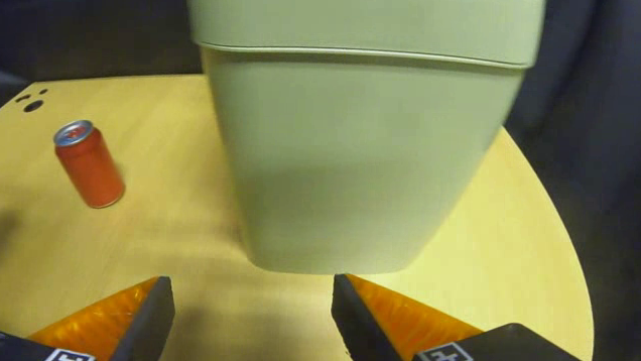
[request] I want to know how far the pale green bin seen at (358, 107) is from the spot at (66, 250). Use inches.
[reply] Straight line: 14.5 inches.
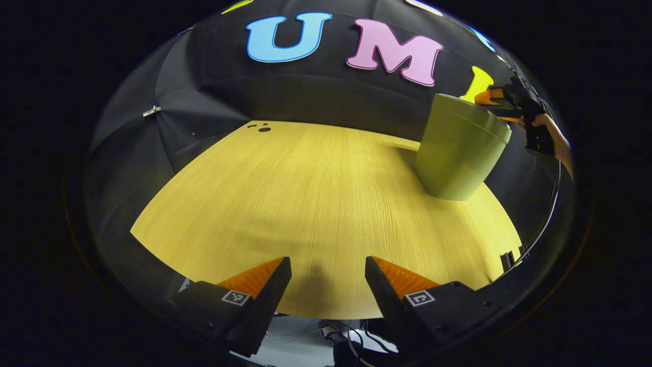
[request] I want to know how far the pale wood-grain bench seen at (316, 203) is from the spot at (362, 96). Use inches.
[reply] Straight line: 20.4 inches.
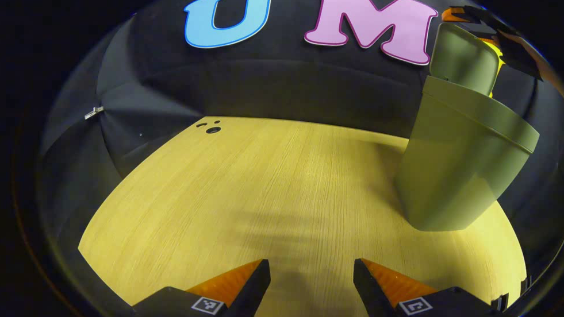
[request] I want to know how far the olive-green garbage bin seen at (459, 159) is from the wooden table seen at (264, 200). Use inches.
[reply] Straight line: 13.3 inches.
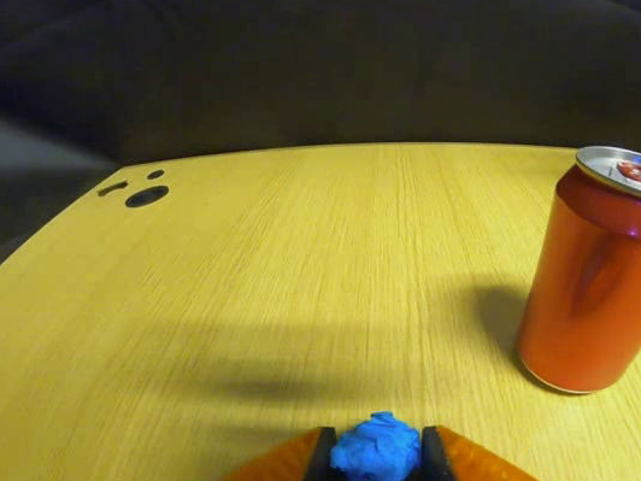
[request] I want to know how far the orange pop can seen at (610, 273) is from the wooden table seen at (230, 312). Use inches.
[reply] Straight line: 7.8 inches.
